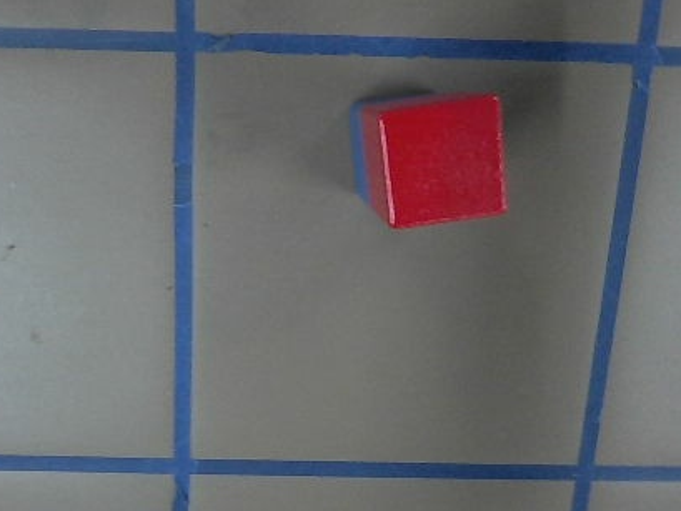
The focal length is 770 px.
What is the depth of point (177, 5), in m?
0.392
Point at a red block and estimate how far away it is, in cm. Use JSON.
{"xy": [437, 158], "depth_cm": 31.9}
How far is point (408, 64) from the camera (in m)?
0.401
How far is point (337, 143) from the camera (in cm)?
41.0
